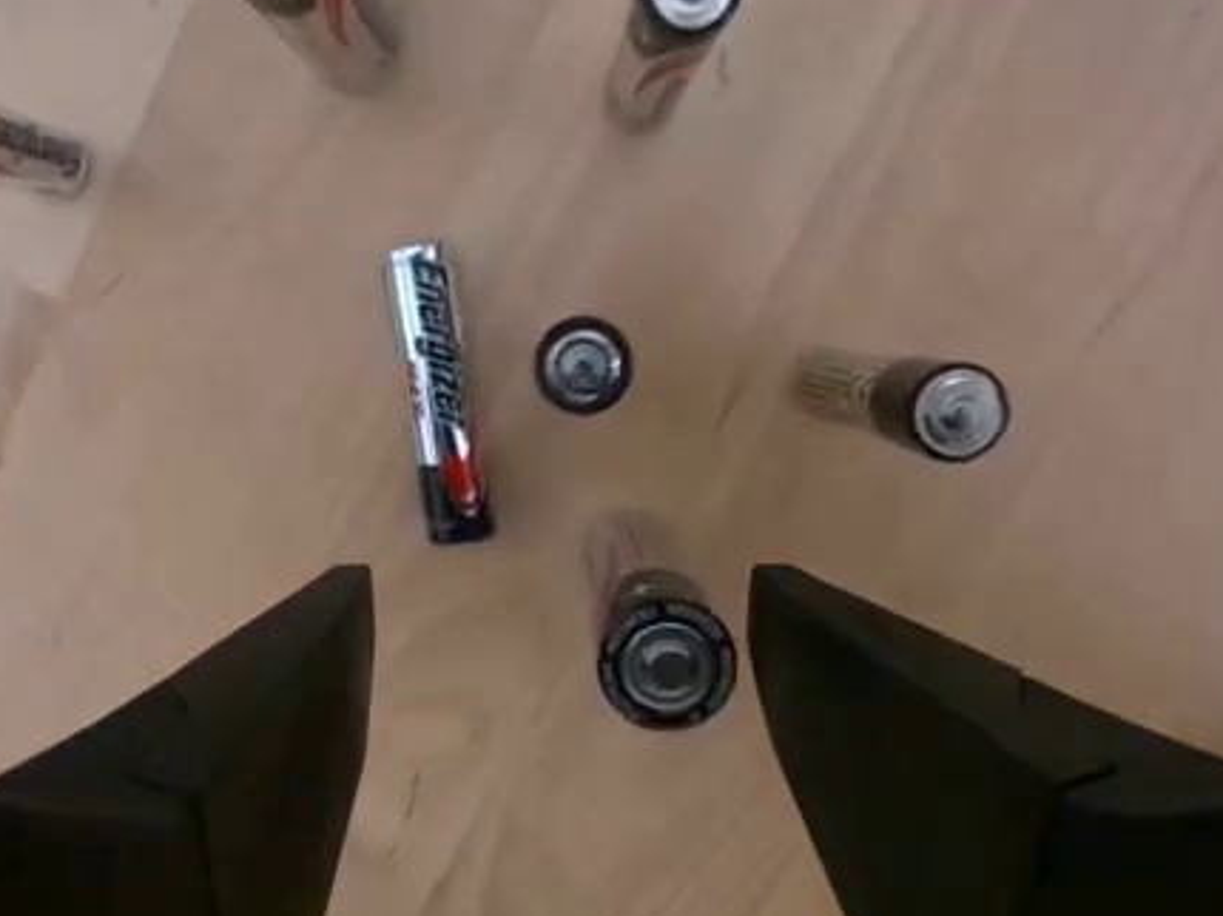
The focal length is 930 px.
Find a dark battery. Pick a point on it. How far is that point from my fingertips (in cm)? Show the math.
Where the fingertips would meet: pixel (576, 614), depth ~ 11.0 cm
Dark battery: pixel (422, 285), depth ~ 12.5 cm
Forward = object depth - fingertip depth = 12.5 - 11.0 = 1.5 cm
Right of the fingertips ~ -1.9 cm
Down from the fingertips ~ -4.2 cm
Straight-line distance = sqrt(forward**2 + right**2 + down**2) = sqrt(1.5**2 + (-1.9)**2 + (-4.2)**2) = 4.8 cm
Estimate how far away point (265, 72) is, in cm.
13.1
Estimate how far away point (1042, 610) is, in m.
0.135
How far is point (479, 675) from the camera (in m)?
0.141
